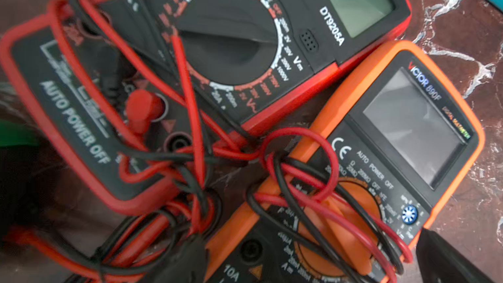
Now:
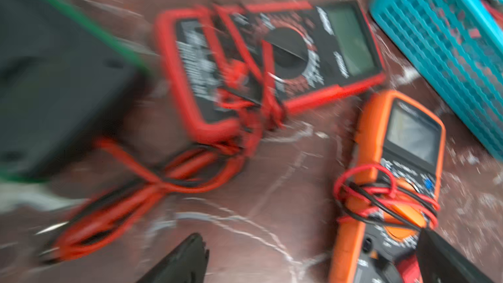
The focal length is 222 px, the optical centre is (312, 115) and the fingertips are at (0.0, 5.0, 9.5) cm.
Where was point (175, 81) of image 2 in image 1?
[58, 149]
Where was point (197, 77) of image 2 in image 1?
[84, 133]
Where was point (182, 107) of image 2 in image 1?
[84, 182]
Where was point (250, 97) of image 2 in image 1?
[168, 148]
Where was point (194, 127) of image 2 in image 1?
[111, 207]
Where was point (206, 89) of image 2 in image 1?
[102, 149]
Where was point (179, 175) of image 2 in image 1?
[126, 259]
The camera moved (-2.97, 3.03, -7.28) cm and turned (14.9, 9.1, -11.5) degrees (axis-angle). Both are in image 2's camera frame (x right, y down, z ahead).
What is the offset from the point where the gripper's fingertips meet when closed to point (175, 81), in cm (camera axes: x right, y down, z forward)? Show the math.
Same point in image 1: (58, 149)
Lens distortion: small
Corrected for the turn = (58, 149) rotated by (-14.9, -9.1, 11.5) degrees = (-70, 154)
Disparity in x = -70 − 175 = -245 px
Pixels from centre = -70 − 312 = -382 px
Depth = (focal length × move right − pixels from centre × move ahead) / disparity = (222 × (-2.97) − (-382) × (-7.28)) / (-245) = (-659.34 − 2780.96) / (-245) = -3440.3 / (-245) = 14.0 cm
Right of the camera ≈ -8.7 cm
Down from the camera ≈ -2.0 cm
Offset = (right, down, depth) − fingertips = (-8.7, -2.0, 14.0) − (0.0, 5.0, 9.5) = (-8.7, -7.0, 4.5) cm
Between the fingers? no
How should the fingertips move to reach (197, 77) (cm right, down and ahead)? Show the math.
Same point in image 1: (84, 133)
Lens distortion: small
Corrected for the turn = (84, 133) rotated by (-14.9, -9.1, 11.5) degrees = (-18, 141)
Disparity in x = -18 − 197 = -215 px
Pixels from centre = -18 − 312 = -330 px
Depth = (focal length × move right − pixels from centre × move ahead) / disparity = (222 × (-2.97) − (-330) × (-7.28)) / (-215) = (-659.34 − 2402.4) / (-215) = -3061.74 / (-215) = 14.2 cm
Right of the camera = (x − centre x) × depth / focal length = (197 − 312) × 14.2 / 222 = -7.4 cm
Down from the camera = (y − centre y) × depth / focal length = (77 − 115) × 14.2 / 222 = -2.4 cm
Offset = (right, down, depth) − fingertips = (-7.4, -2.4, 14.2) − (0.0, 5.0, 9.5) = (-7.4, -7.4, 4.7) cm
Between the fingers? no
